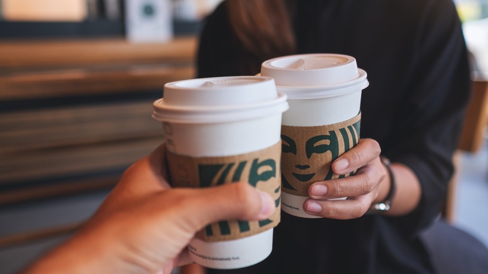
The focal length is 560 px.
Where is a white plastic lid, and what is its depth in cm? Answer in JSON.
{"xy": [219, 100], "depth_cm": 36.8}
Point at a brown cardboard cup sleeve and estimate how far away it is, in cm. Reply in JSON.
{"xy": [231, 173], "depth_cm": 37.5}
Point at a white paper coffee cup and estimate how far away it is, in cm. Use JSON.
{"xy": [222, 140], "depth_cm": 37.4}
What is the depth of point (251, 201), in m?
0.363
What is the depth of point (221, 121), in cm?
36.6
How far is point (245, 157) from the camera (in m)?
0.377
